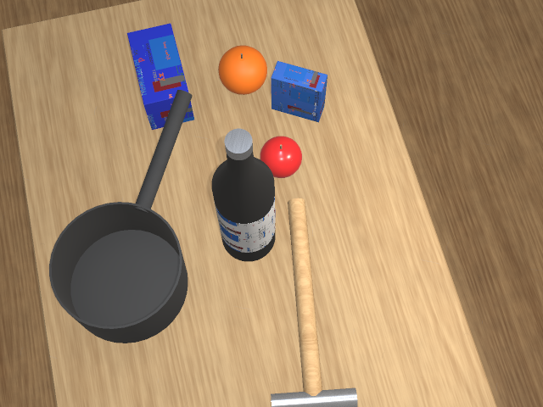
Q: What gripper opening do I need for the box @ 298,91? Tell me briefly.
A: Somewhere near 7.8 cm.
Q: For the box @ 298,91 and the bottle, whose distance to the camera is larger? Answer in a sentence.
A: The box is more distant.
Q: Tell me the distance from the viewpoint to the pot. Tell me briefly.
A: 112.3 cm or so.
